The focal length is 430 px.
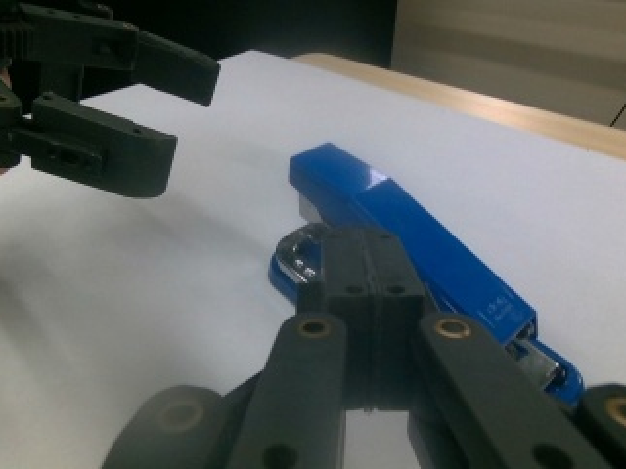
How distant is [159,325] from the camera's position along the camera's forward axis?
0.620ft

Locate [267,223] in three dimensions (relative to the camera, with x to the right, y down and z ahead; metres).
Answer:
(-0.026, -0.006, 0.243)

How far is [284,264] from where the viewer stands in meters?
0.193

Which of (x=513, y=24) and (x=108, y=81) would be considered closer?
(x=108, y=81)

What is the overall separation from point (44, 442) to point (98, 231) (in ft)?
0.417

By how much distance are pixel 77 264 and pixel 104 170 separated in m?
0.118

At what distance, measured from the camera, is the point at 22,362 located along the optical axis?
178mm

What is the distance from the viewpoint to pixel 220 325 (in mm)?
187

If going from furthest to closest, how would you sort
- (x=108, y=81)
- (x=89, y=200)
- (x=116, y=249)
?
(x=108, y=81), (x=89, y=200), (x=116, y=249)

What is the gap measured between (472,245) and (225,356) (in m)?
0.134

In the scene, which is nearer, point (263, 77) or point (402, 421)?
point (402, 421)

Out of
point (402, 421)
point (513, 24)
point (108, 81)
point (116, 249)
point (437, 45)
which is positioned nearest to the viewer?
point (402, 421)

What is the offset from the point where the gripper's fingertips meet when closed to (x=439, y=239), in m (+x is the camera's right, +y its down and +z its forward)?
(0.035, -0.005, 0.039)

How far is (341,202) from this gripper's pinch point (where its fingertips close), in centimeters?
5.4

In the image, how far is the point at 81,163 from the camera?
0.125m

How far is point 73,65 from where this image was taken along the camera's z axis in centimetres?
18.9

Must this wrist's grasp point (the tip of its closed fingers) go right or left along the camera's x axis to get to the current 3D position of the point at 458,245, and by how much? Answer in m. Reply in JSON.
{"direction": "right", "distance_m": 0.041}

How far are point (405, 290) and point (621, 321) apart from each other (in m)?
0.157

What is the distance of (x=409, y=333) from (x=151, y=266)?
7.07 inches

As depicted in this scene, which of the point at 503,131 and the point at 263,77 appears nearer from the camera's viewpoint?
the point at 503,131

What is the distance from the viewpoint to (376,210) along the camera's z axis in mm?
157

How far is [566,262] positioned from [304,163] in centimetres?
13.6

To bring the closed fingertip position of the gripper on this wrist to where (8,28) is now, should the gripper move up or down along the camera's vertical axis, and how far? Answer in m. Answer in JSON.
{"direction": "up", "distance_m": 0.087}

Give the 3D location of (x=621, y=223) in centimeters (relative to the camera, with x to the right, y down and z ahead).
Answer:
(16.5, -0.6, 22.3)

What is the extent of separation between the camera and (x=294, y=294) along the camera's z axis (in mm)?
189

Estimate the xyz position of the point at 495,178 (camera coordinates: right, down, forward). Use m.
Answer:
(0.116, -0.035, 0.266)

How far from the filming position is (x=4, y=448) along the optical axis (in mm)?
149
